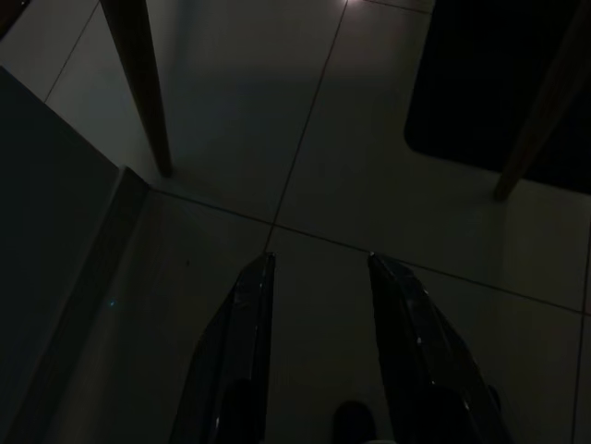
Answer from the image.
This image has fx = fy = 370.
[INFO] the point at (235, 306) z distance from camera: 3 in
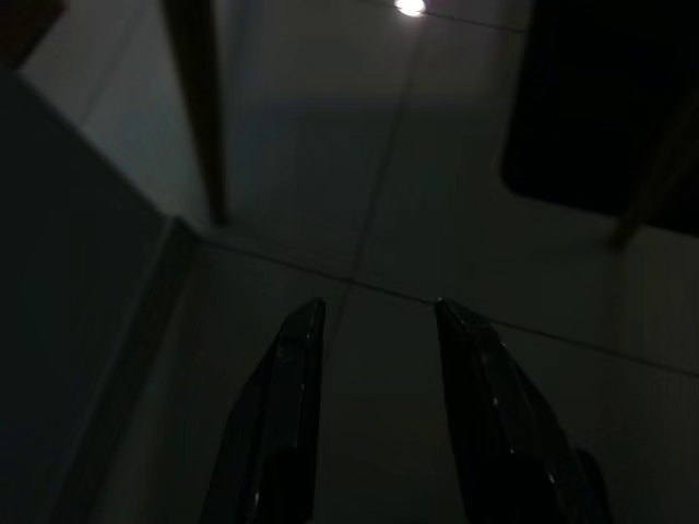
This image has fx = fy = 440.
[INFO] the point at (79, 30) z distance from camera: 35 in
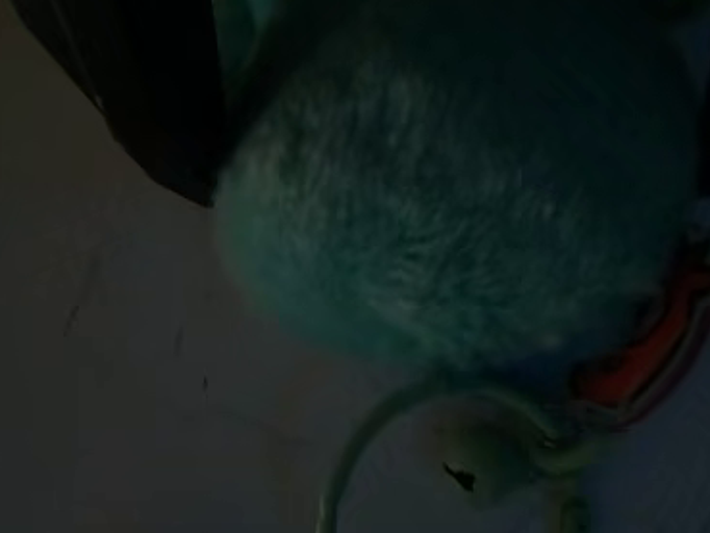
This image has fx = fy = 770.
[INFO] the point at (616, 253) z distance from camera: 3 in
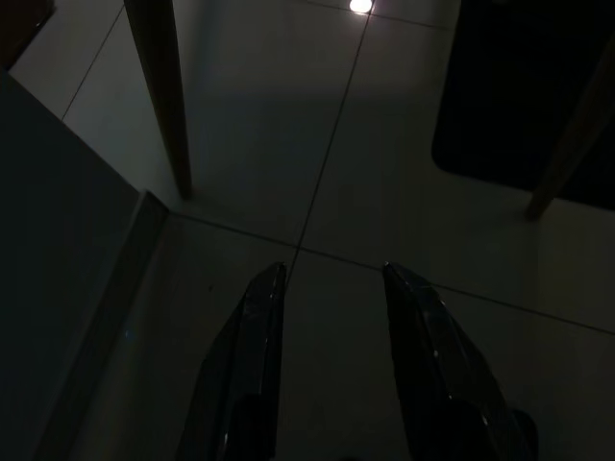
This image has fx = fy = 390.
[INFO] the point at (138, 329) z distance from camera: 28 in
